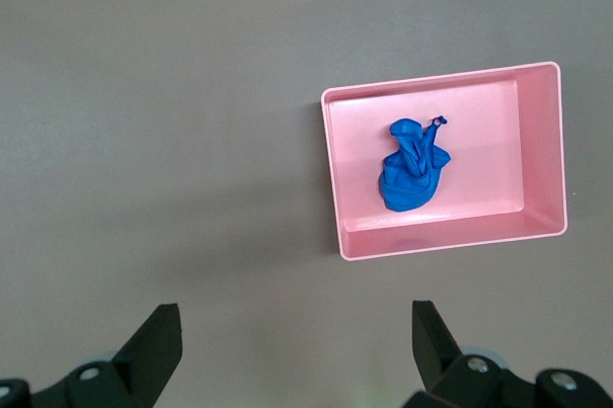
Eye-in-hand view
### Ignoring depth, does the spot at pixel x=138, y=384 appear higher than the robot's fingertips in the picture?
no

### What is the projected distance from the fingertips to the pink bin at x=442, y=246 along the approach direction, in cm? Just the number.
38.0

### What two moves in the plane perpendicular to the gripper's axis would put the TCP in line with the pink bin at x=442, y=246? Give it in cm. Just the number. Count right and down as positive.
[18.4, 9.8]

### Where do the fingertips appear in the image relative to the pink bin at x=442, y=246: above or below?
below

